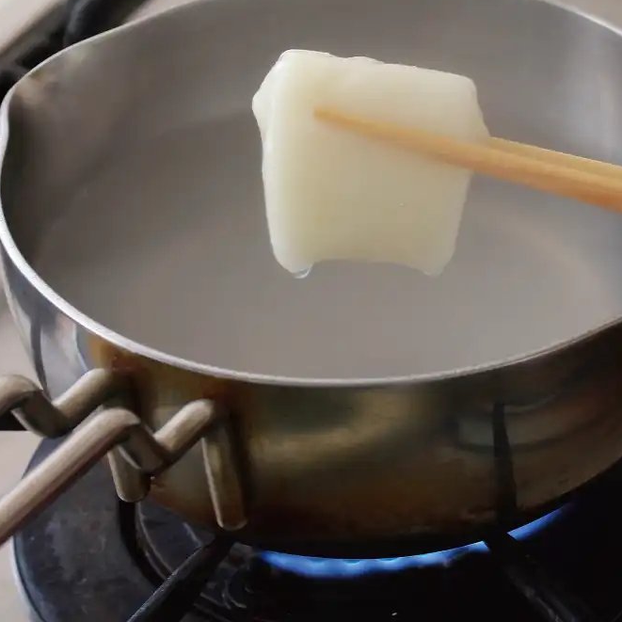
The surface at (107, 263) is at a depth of 48.0 centimetres.
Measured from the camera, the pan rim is 34.1 centimetres away.
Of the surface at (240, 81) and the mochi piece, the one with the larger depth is the surface at (240, 81).
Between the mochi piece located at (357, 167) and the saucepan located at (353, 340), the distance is 4.9 centimetres.
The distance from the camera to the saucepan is 46.4 centimetres.
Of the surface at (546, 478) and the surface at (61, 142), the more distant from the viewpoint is the surface at (61, 142).
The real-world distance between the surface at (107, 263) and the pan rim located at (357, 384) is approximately 15.3 centimetres.
